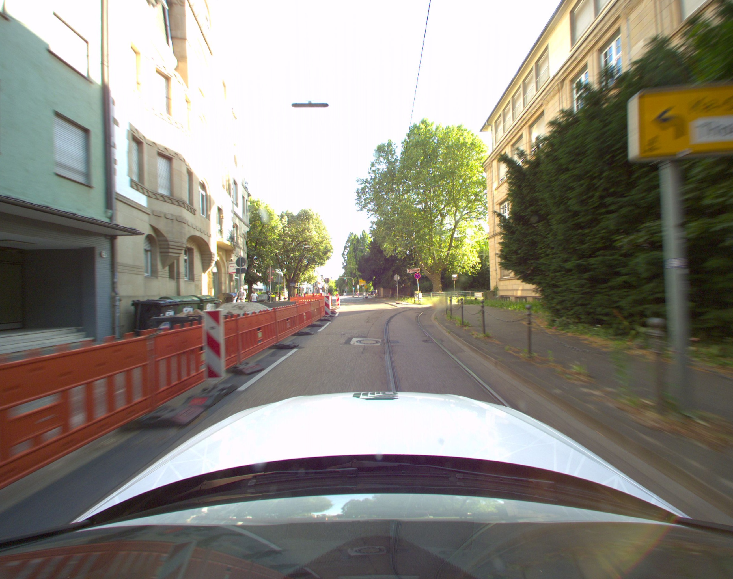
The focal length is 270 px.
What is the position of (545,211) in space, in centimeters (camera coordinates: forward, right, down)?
(801, 507, -220)

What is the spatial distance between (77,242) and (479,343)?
40.2ft

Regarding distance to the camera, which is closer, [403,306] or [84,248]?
[84,248]

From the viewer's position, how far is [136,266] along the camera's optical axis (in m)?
10.9

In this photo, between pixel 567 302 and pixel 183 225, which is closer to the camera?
pixel 567 302

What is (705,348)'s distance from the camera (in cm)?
475

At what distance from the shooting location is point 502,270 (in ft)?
33.9

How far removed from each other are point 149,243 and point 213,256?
4868 mm

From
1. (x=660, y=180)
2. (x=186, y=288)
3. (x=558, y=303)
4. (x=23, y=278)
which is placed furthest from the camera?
(x=186, y=288)

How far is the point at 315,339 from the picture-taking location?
8.76 metres

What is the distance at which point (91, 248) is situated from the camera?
896 centimetres

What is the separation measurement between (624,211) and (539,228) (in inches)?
121

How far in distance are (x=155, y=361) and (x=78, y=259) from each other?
921 cm

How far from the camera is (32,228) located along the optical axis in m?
7.34

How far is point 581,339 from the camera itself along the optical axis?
22.0 feet

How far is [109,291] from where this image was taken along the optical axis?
9405 millimetres

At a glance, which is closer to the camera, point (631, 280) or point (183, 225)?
point (631, 280)

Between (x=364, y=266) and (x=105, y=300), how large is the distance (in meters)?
45.2

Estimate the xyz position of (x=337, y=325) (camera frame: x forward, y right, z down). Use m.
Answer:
(12.13, -1.52, 1.66)

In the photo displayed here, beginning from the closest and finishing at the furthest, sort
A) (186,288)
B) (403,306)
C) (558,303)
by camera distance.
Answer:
(558,303), (186,288), (403,306)

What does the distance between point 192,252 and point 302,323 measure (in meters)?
9.71

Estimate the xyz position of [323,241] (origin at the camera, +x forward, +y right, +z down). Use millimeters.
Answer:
(50407, -8824, -8513)

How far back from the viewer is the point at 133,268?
10.6 metres
